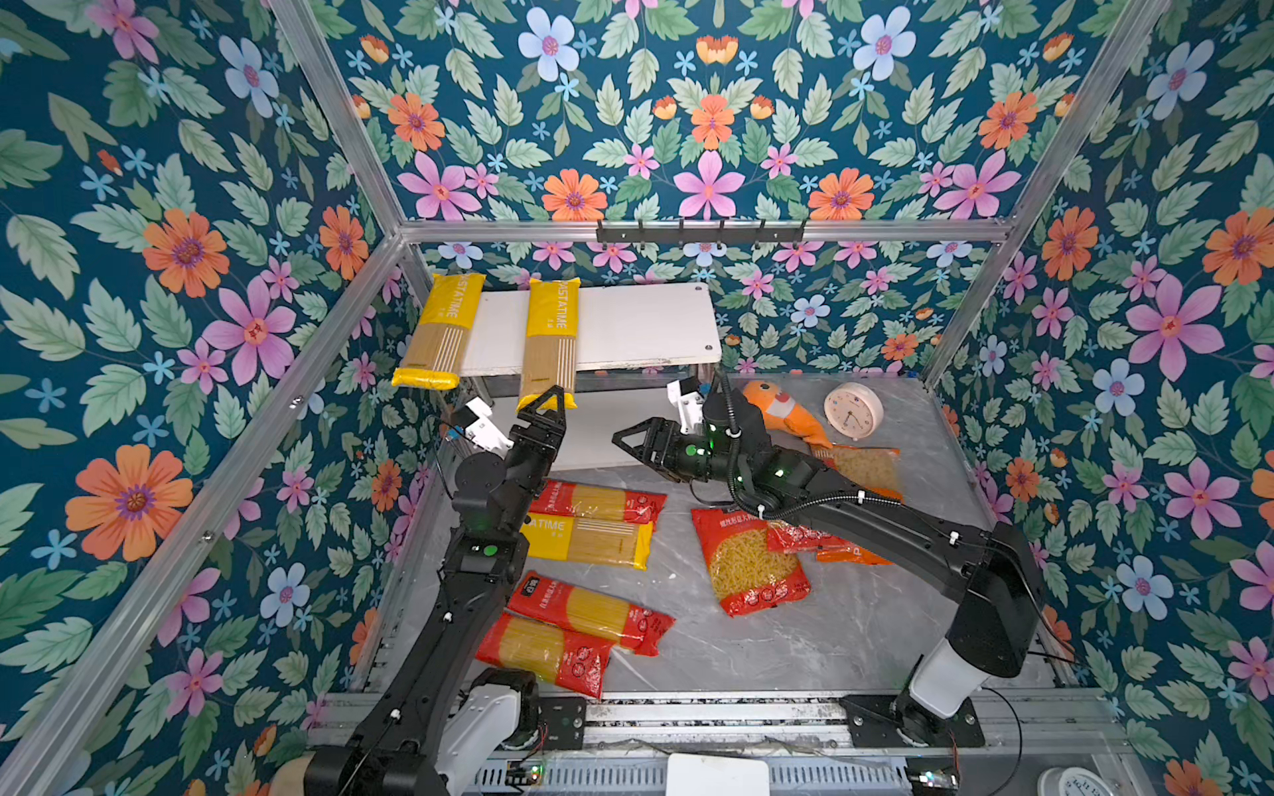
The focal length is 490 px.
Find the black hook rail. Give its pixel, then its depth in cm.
(641, 236), 93.5 cm
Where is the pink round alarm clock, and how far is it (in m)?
(852, 410), 1.065 m
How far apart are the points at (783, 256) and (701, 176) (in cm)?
24.4
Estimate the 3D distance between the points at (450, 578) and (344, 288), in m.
0.587
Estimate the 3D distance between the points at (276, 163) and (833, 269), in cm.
97.2
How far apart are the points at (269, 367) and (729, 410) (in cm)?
64.9
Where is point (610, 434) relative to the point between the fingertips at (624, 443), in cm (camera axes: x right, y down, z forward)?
-1.8, -1.5, -2.8
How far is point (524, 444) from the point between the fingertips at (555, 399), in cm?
10.3
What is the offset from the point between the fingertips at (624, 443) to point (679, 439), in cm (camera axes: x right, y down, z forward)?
8.1, -0.8, -6.4
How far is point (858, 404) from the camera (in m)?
1.047
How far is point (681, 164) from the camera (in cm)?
86.5
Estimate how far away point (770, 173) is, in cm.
87.7
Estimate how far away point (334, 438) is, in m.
0.821
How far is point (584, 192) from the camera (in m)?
0.901
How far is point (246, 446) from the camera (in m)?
0.614
